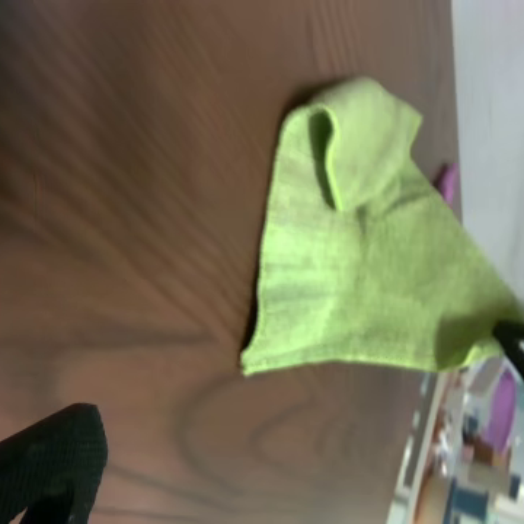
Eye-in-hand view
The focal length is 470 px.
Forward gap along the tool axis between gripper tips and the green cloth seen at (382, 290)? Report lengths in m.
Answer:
Around 0.283 meters to go.
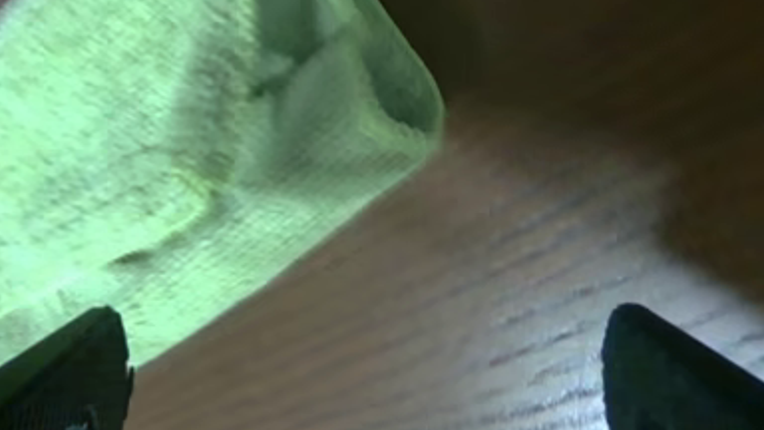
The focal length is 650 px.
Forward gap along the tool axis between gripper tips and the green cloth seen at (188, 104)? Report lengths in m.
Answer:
Around 0.065 meters to go.
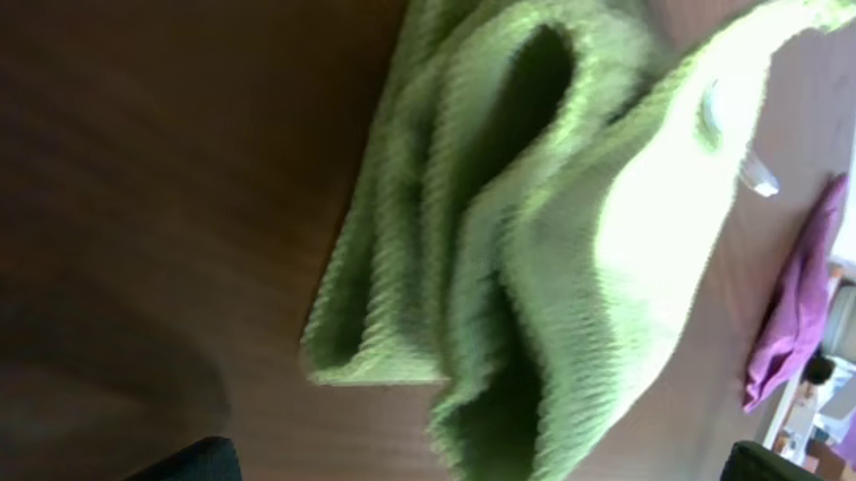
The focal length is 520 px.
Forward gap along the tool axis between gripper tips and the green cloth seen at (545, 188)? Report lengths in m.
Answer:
Around 0.014 meters to go.
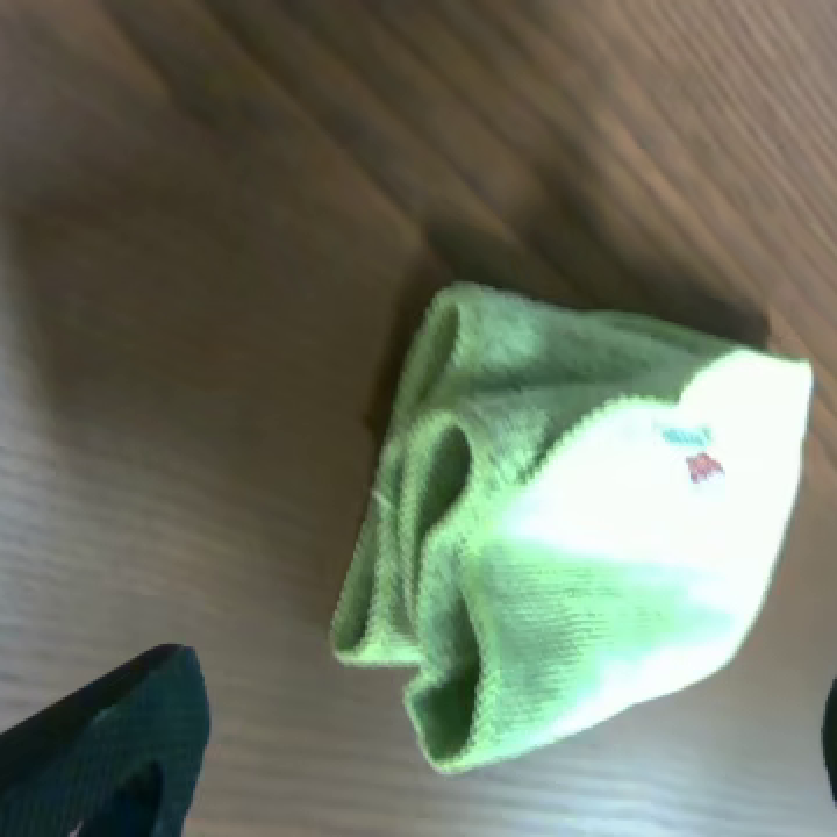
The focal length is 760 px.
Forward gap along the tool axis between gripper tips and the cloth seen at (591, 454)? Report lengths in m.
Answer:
Around 0.081 meters to go.
